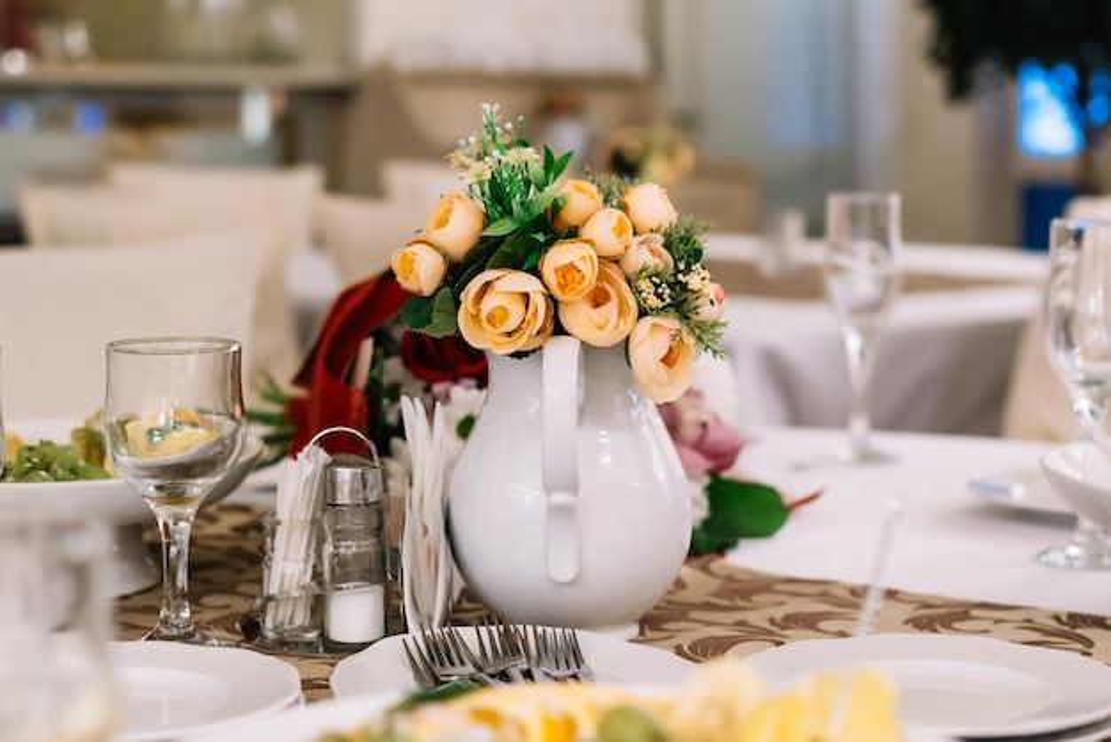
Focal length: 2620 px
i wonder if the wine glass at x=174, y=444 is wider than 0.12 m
No.
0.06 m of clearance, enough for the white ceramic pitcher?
No.
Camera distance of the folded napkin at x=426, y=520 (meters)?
1.58 m.
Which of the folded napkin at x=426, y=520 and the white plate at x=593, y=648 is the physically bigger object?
The white plate.
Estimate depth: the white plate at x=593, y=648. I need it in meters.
1.47 m.
